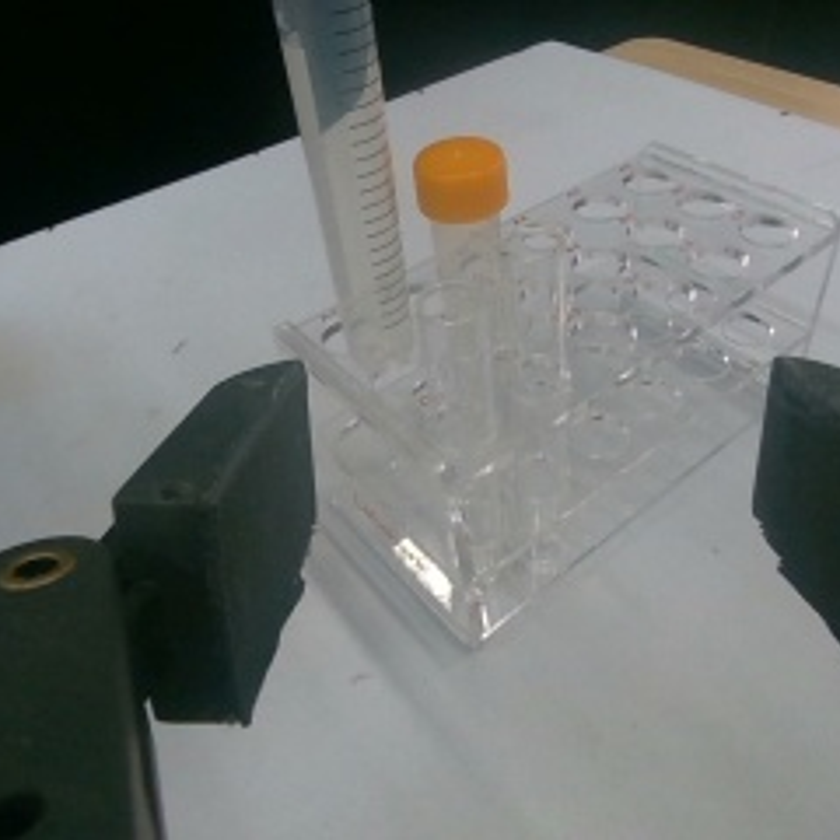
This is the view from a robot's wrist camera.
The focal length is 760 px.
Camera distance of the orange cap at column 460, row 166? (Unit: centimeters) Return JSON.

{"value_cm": 16.4}

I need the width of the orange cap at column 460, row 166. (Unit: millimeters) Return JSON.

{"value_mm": 19}

